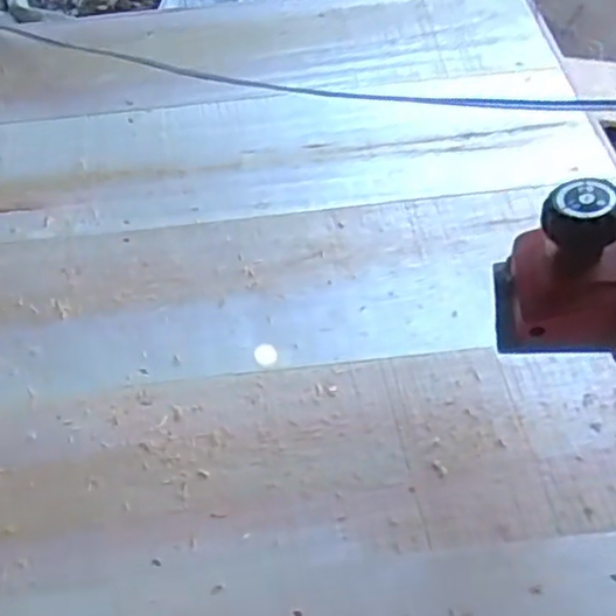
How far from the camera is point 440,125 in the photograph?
0.740m

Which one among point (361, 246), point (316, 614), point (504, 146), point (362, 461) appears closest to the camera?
point (316, 614)

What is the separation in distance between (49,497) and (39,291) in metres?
0.188

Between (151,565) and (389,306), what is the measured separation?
0.294m

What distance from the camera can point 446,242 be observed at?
2.200 feet

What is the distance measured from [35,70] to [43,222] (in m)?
0.193

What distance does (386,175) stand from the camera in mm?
707

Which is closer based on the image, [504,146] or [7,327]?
[7,327]

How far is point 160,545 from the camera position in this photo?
1.652ft

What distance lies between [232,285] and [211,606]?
10.50 inches

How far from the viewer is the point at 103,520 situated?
507 millimetres

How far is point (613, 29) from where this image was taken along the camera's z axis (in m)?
1.557

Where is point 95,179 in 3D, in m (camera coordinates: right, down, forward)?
(-0.210, -0.127, 0.665)

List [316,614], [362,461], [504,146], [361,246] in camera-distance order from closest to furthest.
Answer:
1. [316,614]
2. [362,461]
3. [361,246]
4. [504,146]

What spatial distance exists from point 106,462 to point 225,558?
0.384ft

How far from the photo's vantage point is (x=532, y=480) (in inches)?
22.11

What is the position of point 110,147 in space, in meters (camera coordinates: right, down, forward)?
(-0.204, -0.165, 0.694)

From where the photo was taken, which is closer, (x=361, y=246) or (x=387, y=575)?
(x=387, y=575)

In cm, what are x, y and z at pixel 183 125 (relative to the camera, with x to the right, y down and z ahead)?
(-13.0, -18.9, 71.3)

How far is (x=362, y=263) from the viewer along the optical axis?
64.9cm

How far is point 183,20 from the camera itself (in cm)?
79.2

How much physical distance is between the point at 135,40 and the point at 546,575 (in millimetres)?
642

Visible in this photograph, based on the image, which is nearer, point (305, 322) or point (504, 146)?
point (305, 322)
